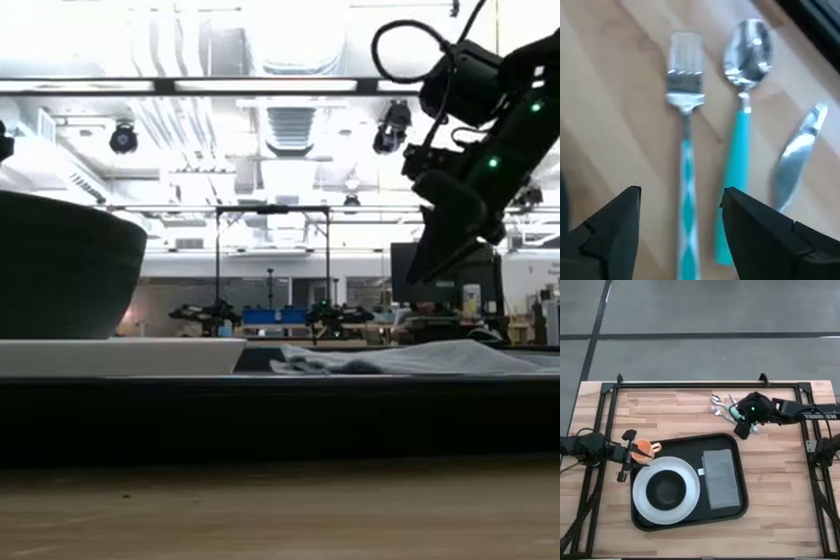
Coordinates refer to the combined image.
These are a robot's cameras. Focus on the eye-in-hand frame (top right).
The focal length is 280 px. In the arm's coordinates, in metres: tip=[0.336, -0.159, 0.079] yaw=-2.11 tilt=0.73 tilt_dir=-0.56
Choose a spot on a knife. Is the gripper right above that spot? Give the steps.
Knife: at (796, 160)
Where the gripper would land: (671, 230)
Offset right in the image ≈ 0.097 m
Offset up in the image ≈ 0.054 m
Image right, in the arm's axes = (cos(yaw), sin(yaw)) = (cos(-2.11), sin(-2.11)) = (-0.513, -0.858)
Image up, in the arm's axes = (-sin(yaw), cos(yaw)) = (0.858, -0.513)
Move = offset right × image right + offset up × image up = 0.097 × (-0.513, -0.858) + 0.054 × (0.858, -0.513) = (-0.003, -0.111) m
New position = tip + move = (0.336, -0.159) + (-0.003, -0.111) = (0.333, -0.270) m
Length of the move = √((-0.003)² + (-0.111)²) = 0.111 m
Lined up (within 0.02 m)? 0.111 ≥ 0.02, so no
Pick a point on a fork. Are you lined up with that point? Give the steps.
Fork: at (686, 148)
Where the gripper would land: (671, 230)
Offset right in the image ≈ 0.011 m
Offset up in the image ≈ 0.058 m
Image right, in the arm's axes = (cos(yaw), sin(yaw)) = (cos(-2.11), sin(-2.11)) = (-0.513, -0.858)
Image up, in the arm's axes = (-sin(yaw), cos(yaw)) = (0.858, -0.513)
Move = offset right × image right + offset up × image up = 0.011 × (-0.513, -0.858) + 0.058 × (0.858, -0.513) = (0.044, -0.039) m
New position = tip + move = (0.336, -0.159) + (0.044, -0.039) = (0.380, -0.198) m
Length of the move = √(0.044² + (-0.039)²) = 0.059 m
Lined up (within 0.02 m)? 0.059 ≥ 0.02, so no
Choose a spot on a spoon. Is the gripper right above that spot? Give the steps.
Spoon: at (744, 103)
Where the gripper would land: (671, 230)
Offset right in the image ≈ 0.059 m
Offset up in the image ≈ 0.100 m
Image right, in the arm's axes = (cos(yaw), sin(yaw)) = (cos(-2.11), sin(-2.11)) = (-0.513, -0.858)
Image up, in the arm's axes = (-sin(yaw), cos(yaw)) = (0.858, -0.513)
Move = offset right × image right + offset up × image up = 0.059 × (-0.513, -0.858) + 0.100 × (0.858, -0.513) = (0.056, -0.102) m
New position = tip + move = (0.336, -0.159) + (0.056, -0.102) = (0.392, -0.261) m
Length of the move = √(0.056² + (-0.102)²) = 0.116 m
Lined up (within 0.02 m)? 0.116 ≥ 0.02, so no
